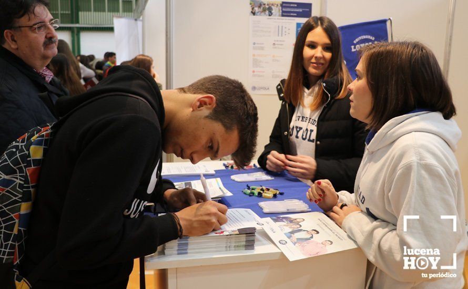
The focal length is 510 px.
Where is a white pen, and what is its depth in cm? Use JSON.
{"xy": [285, 210], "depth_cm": 161.7}
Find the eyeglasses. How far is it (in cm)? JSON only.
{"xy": [43, 26], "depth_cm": 182.0}
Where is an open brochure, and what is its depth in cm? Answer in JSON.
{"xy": [306, 235], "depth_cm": 144.0}
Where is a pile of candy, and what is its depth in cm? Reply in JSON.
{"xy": [262, 192], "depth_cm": 177.7}
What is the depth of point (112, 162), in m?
1.13
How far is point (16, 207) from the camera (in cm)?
122.4
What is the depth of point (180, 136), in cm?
138.7
